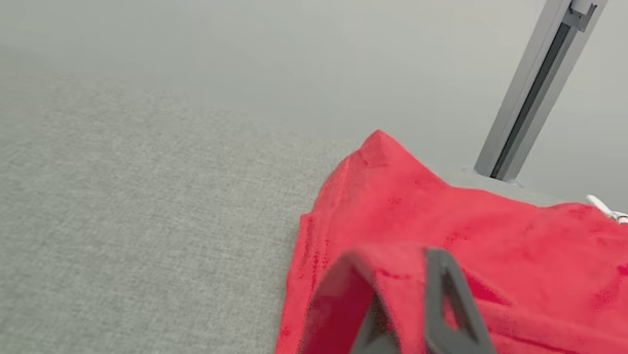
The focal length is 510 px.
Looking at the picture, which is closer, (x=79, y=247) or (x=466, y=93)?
(x=79, y=247)

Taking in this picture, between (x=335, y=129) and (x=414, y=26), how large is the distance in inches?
6.85

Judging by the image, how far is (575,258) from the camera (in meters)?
0.296

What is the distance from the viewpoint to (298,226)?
276 mm

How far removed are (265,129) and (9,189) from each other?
0.561ft

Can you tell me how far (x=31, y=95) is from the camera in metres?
0.367

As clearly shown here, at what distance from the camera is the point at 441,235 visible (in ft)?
0.942

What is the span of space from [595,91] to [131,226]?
2.053ft

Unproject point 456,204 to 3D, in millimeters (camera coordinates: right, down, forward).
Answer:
(94, 17, 326)

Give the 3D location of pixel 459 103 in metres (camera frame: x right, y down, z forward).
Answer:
(0.197, -0.103, 0.680)

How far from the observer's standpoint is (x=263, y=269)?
9.75 inches

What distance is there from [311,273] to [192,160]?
13.1 centimetres

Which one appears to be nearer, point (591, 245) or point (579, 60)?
point (591, 245)

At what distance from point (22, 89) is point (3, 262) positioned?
0.601 ft

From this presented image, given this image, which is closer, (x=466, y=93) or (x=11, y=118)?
(x=11, y=118)

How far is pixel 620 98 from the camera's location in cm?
64.5

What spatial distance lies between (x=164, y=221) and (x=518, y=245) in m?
0.198

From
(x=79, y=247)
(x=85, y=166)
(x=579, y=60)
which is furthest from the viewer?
(x=579, y=60)

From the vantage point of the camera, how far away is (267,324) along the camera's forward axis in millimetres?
217

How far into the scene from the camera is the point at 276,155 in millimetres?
359

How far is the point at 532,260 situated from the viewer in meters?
0.287

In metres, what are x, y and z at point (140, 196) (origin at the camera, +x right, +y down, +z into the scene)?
(-0.086, 0.011, 0.283)

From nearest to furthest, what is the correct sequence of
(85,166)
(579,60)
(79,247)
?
(79,247), (85,166), (579,60)
